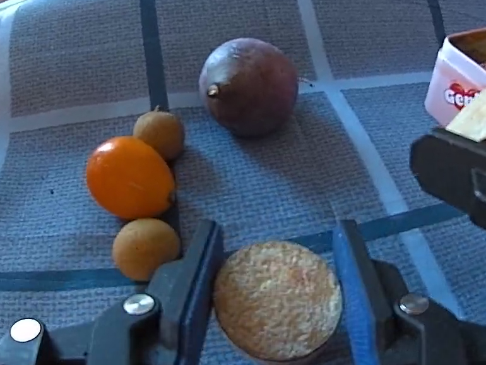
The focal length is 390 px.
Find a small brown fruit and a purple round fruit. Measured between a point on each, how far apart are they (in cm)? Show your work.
Small brown fruit: at (146, 244), depth: about 14.0 cm
Purple round fruit: at (247, 79), depth: about 18.1 cm
Offset across the image: about 7.8 cm
Depth offset = 18.1 - 14.0 = 4.1 cm
Straight-line distance = sqrt(offset across the image^2 + depth offset^2) = sqrt(7.8^2 + 4.1^2) = 8.8 cm
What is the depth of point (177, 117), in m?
0.195
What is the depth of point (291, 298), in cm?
9.7
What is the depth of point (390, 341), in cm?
7.1
